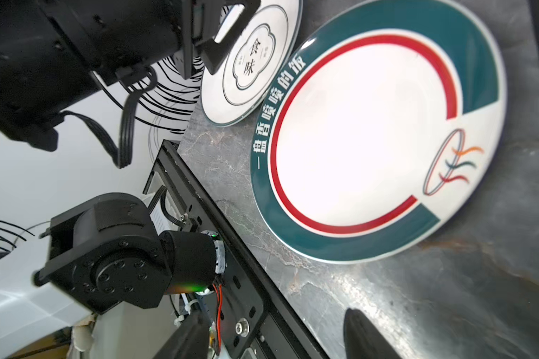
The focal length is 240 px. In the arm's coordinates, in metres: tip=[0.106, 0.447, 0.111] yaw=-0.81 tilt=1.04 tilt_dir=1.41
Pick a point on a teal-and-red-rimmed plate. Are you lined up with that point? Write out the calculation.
Teal-and-red-rimmed plate: pixel (379, 123)
Spot straight below the gripper: (383, 298)
Offset right in the picture ≈ 0.015 m
Offset up in the picture ≈ 0.120 m
Picture right, in the arm's axes = (cos(yaw), sin(yaw)) = (cos(-0.81), sin(-0.81)) = (0.689, -0.724)
Picture up, in the arm's axes = (-sin(yaw), cos(yaw)) = (0.724, 0.689)
Move = offset right · picture right + offset up · picture up = 0.015 · (0.689, -0.724) + 0.120 · (0.724, 0.689) = (0.097, 0.072) m
Target = tip + move = (0.106, 0.447) + (0.097, 0.072) = (0.203, 0.519) m
Distance to move = √(0.097² + 0.072²) = 0.121 m
Lined up (within 0.02 m)? 0.121 ≥ 0.02, so no
